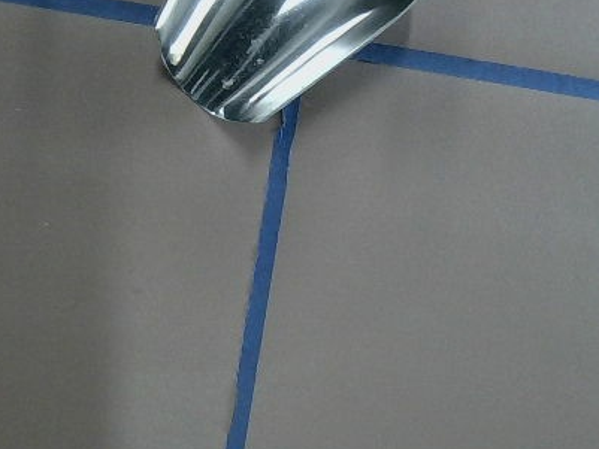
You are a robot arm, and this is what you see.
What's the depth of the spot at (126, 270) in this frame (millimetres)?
Somewhere near 349 millimetres.
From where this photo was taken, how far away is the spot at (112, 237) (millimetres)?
Somewhere near 347 millimetres.
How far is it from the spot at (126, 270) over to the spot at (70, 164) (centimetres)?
The distance is about 6.0 centimetres.
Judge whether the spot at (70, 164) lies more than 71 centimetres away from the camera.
no
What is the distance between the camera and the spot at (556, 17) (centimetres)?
The depth is 36.1 centimetres.
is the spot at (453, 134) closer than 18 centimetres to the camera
no
